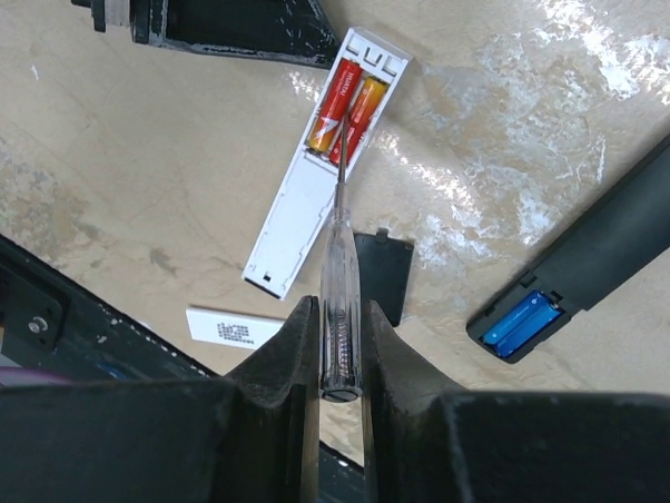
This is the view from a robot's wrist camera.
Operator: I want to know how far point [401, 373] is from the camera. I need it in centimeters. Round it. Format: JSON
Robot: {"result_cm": 8}
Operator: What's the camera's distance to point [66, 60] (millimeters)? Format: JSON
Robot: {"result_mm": 253}
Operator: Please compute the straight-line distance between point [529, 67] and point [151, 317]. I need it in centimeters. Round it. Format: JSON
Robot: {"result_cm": 30}
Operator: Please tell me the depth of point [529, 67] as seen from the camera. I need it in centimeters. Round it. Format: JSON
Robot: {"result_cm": 19}
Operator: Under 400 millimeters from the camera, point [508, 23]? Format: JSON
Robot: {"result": true}
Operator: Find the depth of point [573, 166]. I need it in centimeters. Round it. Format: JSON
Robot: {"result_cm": 20}
